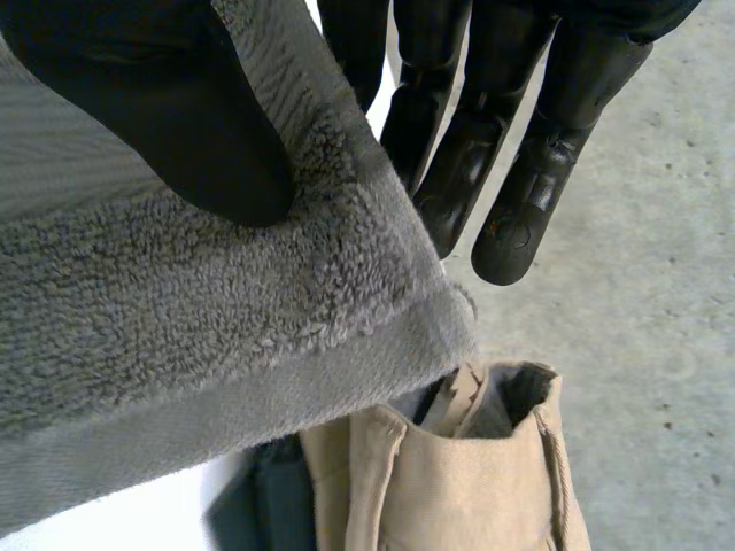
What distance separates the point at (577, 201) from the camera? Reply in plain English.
About 50.8 cm from the camera.
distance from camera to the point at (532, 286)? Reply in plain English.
Looks like 54.4 cm.
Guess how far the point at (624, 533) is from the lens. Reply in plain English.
Looks like 55.2 cm.
